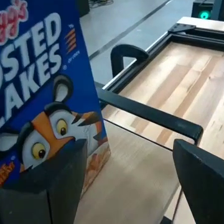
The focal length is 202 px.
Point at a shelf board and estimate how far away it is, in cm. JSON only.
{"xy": [131, 155], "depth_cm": 14.6}
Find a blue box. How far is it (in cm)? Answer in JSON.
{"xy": [7, 93], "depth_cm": 6.5}
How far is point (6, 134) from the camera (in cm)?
6.8
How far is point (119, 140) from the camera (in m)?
0.16
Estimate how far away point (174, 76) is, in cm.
45.6
